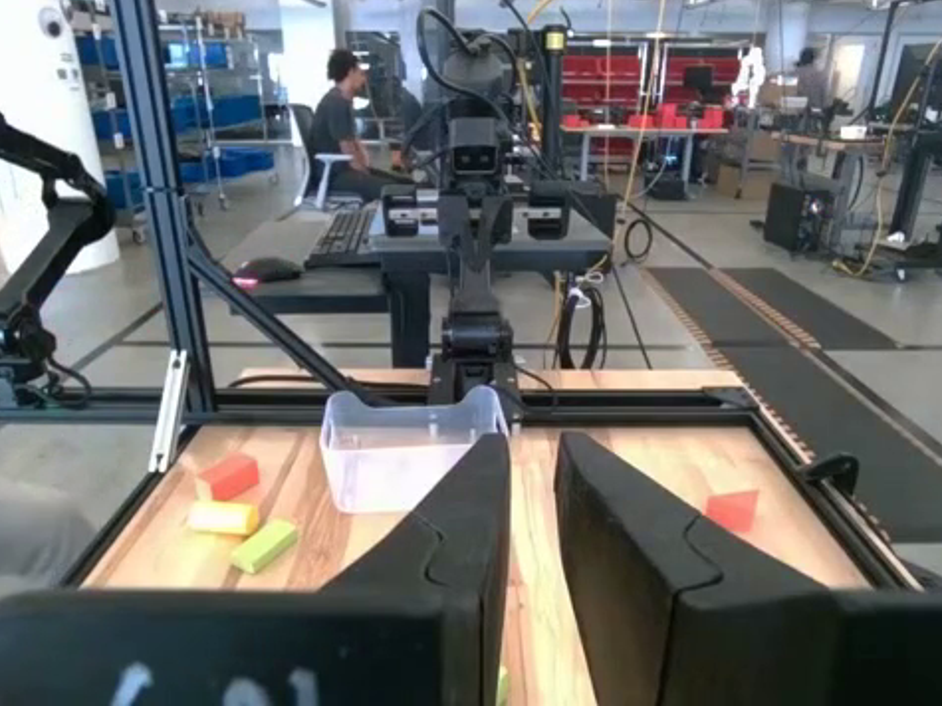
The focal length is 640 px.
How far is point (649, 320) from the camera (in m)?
3.498
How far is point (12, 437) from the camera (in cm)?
226.9
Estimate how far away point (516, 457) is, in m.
0.774
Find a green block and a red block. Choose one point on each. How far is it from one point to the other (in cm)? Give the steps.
Green block: at (272, 538), depth ≈ 61.2 cm
Red block: at (233, 476), depth ≈ 68.6 cm
Difference in the image plane ≈ 7.9 cm
Depth difference = 68.6 - 61.2 = 7.4 cm
Total distance = sqrt(difference in the image plane^2 + depth difference^2) = sqrt(7.9^2 + 7.4^2) = 10.8 cm
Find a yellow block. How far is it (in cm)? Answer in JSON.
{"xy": [229, 518], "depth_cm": 63.1}
